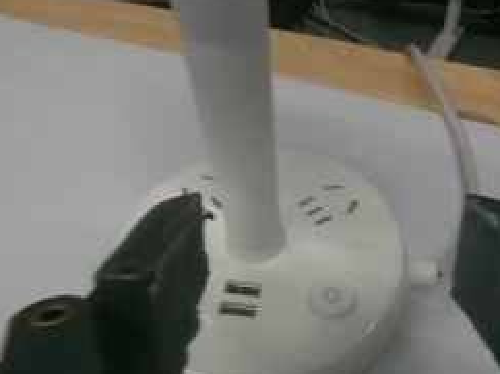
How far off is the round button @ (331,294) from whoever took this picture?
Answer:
That's 15.9 cm.
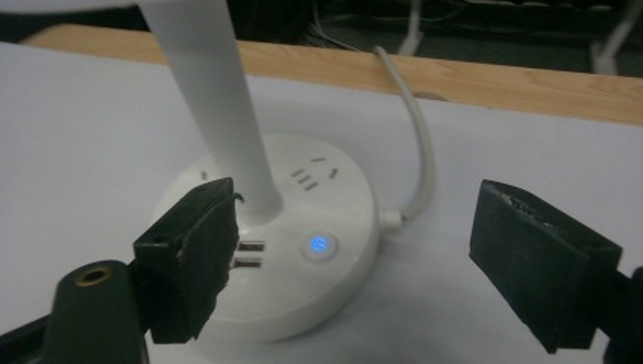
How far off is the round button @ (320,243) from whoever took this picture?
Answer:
That's 15.0 cm.
